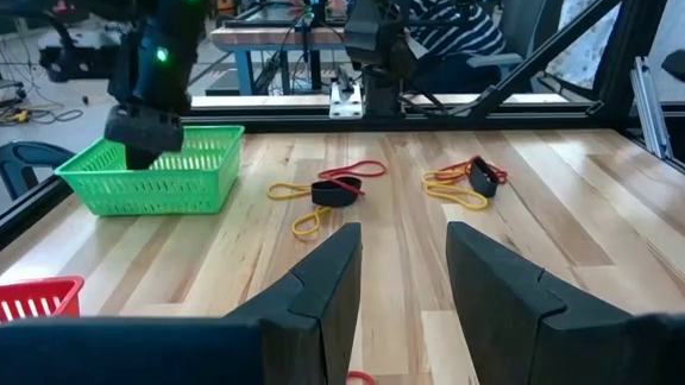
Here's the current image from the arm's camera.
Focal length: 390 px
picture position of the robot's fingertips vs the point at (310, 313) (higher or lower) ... higher
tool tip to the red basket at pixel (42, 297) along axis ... 0.095 meters
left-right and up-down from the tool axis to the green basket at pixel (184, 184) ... left 0.192 meters, down 0.079 meters
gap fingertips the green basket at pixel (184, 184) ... 0.321 meters
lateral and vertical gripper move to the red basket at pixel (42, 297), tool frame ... left 0.212 meters, down 0.094 meters
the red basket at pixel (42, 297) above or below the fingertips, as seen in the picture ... below
